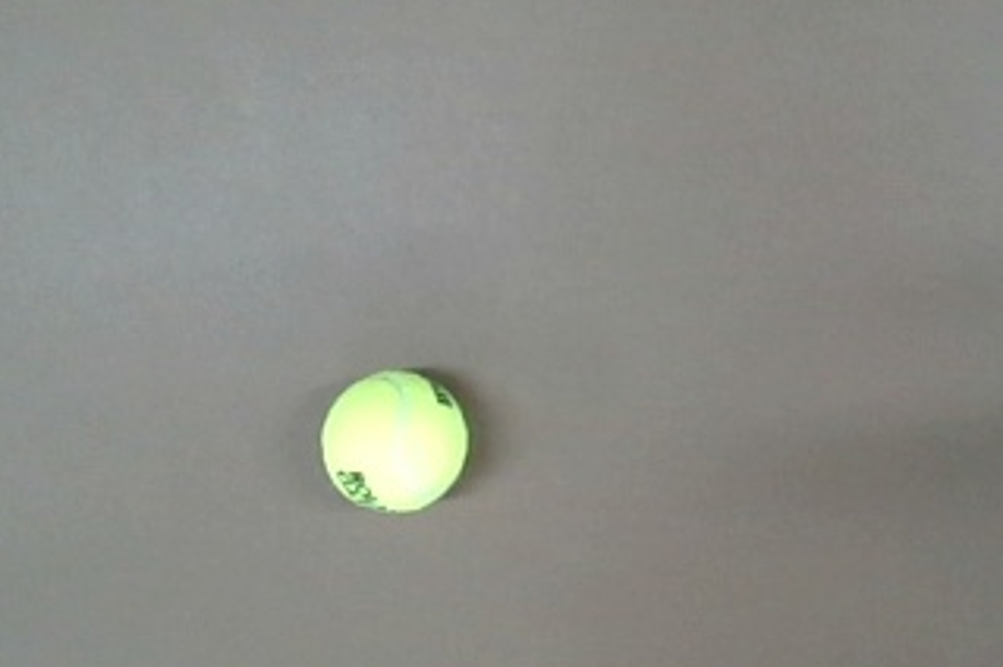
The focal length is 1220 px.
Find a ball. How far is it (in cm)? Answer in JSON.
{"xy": [397, 435], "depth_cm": 57.7}
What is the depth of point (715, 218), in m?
0.608
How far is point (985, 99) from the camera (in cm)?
60.2
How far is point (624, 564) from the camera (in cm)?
62.5
